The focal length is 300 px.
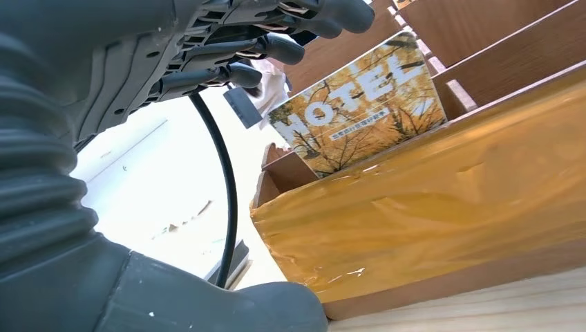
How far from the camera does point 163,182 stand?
556 millimetres

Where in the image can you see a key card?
(359, 113)
